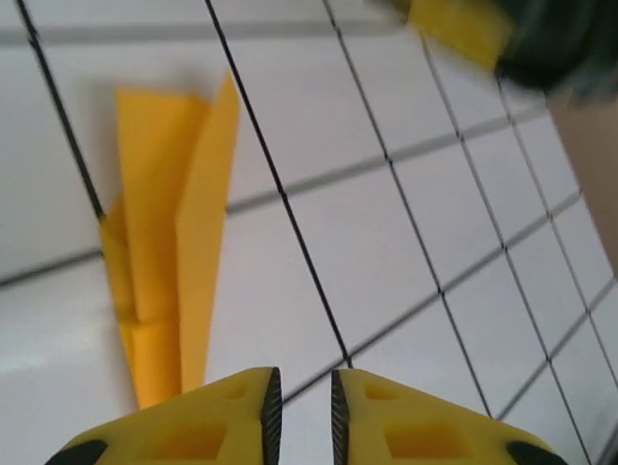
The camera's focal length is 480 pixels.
Operator: Estimate the true distance between the surface at <293, 16> and the surface at <118, 270>. No need to be exact.
Robot: 8 inches
Operator: Estimate the true distance between the surface at <387, 166> and the surface at <432, 296>. No need to be exact.
Robot: 4 inches
Operator: Estimate the true distance between the surface at <156, 343> and the surface at <594, 141>. No need to be exact.
Robot: 22 inches
Operator: What's the distance to the surface at <432, 296> from the camera position? No need to be exact.
Robot: 13 inches
